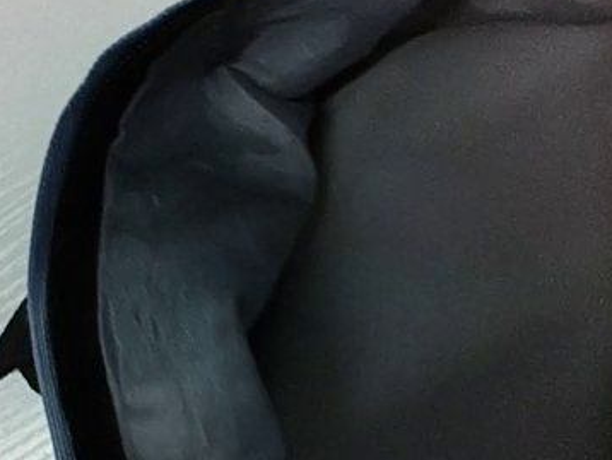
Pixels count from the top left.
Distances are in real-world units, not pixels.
Length of the straight line joining the spot at (426, 236) and the spot at (370, 442)? No need to be exact.
Answer: About 0.07 meters, straight-line.
distance the spot at (382, 271) and the spot at (12, 402)
No need to be exact.
Answer: Straight line: 0.13 meters.
Estimate the distance from the camera to the spot at (426, 236). No need to be exact.
Answer: Its depth is about 0.18 meters.
Camera distance of the spot at (207, 50)? No need to be exact.
Answer: 0.14 meters or so.
please estimate depth for the spot at (370, 442)
No need to be exact.
Answer: Maybe 0.17 meters.
distance camera the spot at (335, 264)
No need to be exact.
Answer: 0.18 meters from the camera.
please estimate depth for the spot at (12, 402)
No need to be exact.
Answer: 0.18 meters.
Range to the spot at (382, 271)? No need to be exact.
Answer: Somewhere near 0.18 meters.
